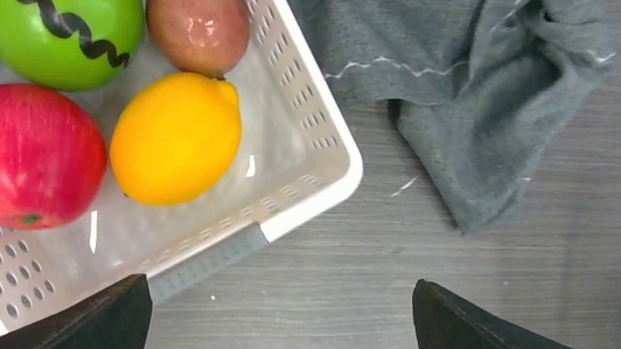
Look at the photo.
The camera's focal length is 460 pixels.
In terms of distance to the camera, between the glossy bright green fruit @ (60, 14) and the basket @ (295, 167) the larger belongs to the basket.
The distance from the camera to the yellow fruit @ (176, 134) is 24.5 centimetres.
Edge to edge, the yellow fruit @ (176, 134) spans 7.0 centimetres.
